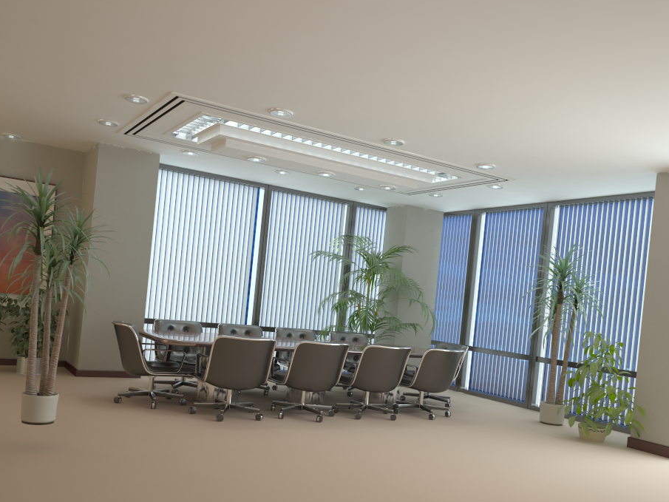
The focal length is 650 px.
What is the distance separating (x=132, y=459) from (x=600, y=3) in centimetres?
419

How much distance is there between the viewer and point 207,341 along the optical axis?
6.71 m

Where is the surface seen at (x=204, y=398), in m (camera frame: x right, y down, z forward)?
(-1.46, 1.64, 7.19)

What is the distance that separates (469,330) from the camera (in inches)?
423

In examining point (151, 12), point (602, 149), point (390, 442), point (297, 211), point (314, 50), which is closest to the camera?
point (151, 12)

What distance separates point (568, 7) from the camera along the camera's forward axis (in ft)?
12.3

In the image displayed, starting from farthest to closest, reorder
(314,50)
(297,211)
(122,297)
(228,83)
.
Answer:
(297,211), (122,297), (228,83), (314,50)

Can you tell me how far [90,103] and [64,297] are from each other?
8.94 ft

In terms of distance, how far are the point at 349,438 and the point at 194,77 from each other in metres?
3.52

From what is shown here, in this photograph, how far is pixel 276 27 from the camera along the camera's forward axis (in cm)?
443

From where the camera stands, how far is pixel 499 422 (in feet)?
25.9

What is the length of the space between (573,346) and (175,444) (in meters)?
5.55

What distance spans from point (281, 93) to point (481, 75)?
1788mm

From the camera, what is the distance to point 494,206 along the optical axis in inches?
412

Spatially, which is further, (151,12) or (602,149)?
(602,149)

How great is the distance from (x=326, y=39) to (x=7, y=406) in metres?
4.44

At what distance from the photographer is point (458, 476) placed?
504 centimetres

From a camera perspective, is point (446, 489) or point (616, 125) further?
point (616, 125)

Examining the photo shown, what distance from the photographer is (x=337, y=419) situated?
703 centimetres

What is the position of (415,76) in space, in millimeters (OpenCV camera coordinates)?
(610, -1313, 5067)

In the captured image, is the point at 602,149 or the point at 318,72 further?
the point at 602,149

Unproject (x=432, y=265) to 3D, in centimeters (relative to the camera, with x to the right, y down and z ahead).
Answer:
(170, 25, 1137)

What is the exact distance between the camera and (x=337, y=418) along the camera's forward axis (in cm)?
708
